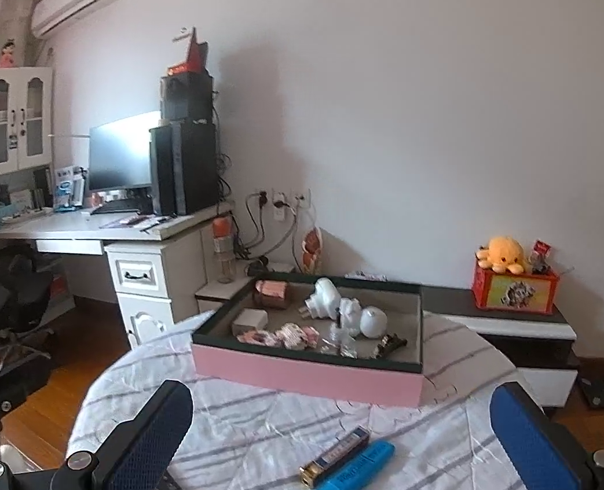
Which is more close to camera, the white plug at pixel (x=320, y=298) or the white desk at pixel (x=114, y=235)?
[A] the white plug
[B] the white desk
A

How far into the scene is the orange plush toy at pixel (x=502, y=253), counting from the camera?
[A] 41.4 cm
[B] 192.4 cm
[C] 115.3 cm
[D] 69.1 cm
C

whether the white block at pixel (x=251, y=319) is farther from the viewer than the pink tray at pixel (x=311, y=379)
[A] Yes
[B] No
A

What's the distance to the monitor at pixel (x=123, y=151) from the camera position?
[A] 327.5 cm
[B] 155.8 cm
B

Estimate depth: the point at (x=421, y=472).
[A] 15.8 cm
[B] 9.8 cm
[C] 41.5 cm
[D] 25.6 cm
D

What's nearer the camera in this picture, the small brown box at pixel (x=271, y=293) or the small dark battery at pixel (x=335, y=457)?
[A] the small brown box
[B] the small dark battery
B

